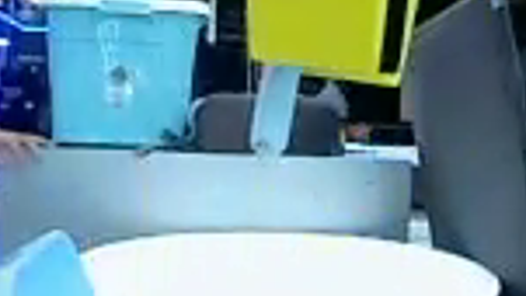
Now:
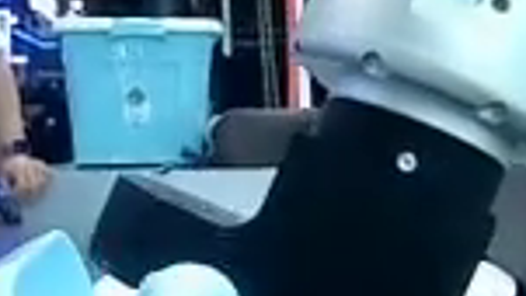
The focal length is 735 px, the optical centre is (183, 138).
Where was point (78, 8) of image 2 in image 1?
out of view
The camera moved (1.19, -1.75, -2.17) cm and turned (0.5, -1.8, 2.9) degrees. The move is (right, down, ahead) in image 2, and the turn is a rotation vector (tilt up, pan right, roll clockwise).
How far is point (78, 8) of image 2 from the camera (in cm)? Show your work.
In image 1: out of view, so can't triangulate
Depth ≈ 568.9 cm
